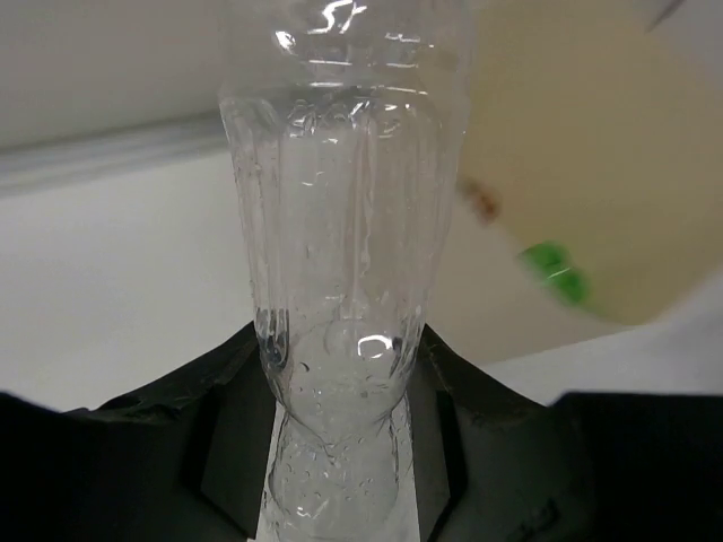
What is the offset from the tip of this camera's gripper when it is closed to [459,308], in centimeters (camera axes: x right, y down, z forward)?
(10.9, 1.9, 31.7)

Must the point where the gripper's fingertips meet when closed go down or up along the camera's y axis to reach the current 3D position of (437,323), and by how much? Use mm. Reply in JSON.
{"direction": "down", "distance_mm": 33}

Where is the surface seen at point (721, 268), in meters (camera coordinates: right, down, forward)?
(0.226, -0.004, 0.275)

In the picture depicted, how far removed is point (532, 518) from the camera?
0.05 metres

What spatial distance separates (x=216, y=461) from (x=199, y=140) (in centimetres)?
47.9

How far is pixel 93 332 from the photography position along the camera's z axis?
1.323 ft

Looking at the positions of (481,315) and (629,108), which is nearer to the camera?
(629,108)

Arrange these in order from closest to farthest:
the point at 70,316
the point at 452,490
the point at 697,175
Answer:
the point at 452,490 → the point at 697,175 → the point at 70,316

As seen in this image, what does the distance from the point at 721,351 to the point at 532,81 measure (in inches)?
16.20

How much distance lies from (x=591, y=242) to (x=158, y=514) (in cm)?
41.4

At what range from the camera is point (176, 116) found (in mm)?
503

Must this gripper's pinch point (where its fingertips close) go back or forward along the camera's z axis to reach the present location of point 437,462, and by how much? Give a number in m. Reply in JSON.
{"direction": "back", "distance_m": 0.064}

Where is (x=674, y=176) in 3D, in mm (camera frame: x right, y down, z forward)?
(226, -71, 317)

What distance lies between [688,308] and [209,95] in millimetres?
616

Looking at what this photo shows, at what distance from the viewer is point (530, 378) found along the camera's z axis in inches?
18.26

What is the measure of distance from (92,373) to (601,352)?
0.52 metres

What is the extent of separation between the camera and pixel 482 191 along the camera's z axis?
0.47m

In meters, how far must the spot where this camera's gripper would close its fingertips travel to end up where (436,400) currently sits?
0.07

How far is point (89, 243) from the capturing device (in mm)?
431

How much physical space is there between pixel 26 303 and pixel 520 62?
0.47m

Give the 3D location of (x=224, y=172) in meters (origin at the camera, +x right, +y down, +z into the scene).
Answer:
(-0.150, -0.113, 0.485)

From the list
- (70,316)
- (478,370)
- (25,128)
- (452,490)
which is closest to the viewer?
(452,490)

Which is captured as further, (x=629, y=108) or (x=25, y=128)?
(x=25, y=128)

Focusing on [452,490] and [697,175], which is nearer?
[452,490]

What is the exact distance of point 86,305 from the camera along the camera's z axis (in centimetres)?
41.0

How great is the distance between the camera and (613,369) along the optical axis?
48.4cm

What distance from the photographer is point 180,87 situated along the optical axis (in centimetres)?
47.0
